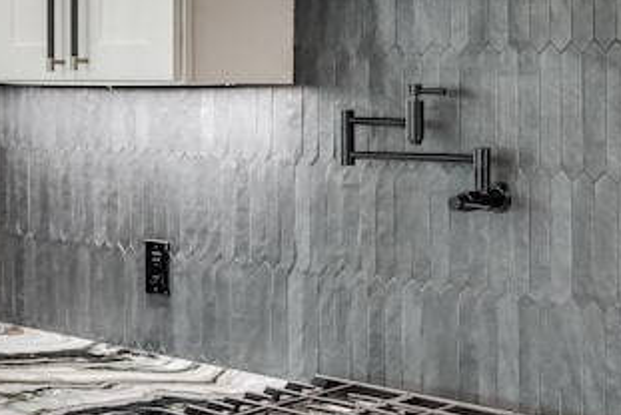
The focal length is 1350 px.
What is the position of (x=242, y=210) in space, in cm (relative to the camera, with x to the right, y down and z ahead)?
(-15, 1, 294)

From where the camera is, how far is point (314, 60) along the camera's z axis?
9.04 ft

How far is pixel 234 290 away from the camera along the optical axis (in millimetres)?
2972

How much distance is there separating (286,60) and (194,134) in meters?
0.36

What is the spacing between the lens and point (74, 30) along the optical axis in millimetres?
2764

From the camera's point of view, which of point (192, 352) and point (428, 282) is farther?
point (192, 352)

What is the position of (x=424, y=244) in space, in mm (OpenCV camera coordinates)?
(217, 70, 2566)

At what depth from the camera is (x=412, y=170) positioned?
257 centimetres

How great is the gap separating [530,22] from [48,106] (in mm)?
1513

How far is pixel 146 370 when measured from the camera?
3023 millimetres

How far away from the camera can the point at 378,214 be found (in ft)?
8.69

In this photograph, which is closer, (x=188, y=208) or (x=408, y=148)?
(x=408, y=148)

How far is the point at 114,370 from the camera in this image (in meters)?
3.02

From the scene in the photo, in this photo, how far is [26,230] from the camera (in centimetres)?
355

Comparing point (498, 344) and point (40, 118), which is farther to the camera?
point (40, 118)

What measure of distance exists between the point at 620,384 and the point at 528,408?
8.2 inches

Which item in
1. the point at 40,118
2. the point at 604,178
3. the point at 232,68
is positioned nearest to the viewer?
the point at 604,178

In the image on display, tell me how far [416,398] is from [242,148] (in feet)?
2.36

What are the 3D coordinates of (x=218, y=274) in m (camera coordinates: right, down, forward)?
(-0.20, 0.15, 3.01)

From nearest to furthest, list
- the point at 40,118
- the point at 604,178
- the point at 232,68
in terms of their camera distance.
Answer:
1. the point at 604,178
2. the point at 232,68
3. the point at 40,118

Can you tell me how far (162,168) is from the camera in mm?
3136

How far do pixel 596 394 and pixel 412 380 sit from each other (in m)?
0.43

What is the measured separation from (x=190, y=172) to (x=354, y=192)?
0.52 metres
